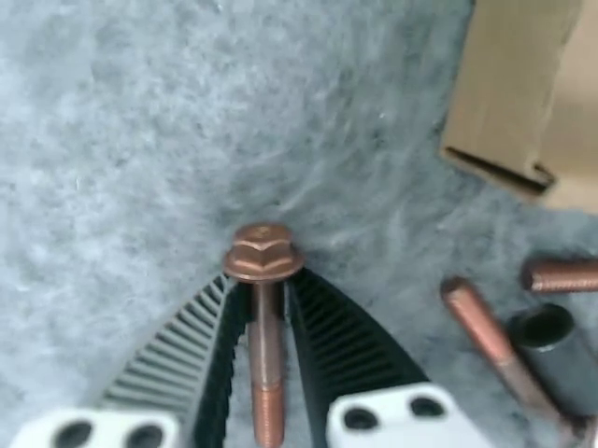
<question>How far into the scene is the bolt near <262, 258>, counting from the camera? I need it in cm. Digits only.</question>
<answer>10.3</answer>
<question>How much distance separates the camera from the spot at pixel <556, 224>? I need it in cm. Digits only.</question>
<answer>12.1</answer>
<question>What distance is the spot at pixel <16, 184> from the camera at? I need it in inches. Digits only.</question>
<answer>4.2</answer>
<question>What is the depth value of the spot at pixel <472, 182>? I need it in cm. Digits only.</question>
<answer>11.4</answer>
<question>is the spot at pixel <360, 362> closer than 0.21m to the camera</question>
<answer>yes</answer>
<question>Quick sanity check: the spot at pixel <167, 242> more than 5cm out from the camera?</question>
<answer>yes</answer>
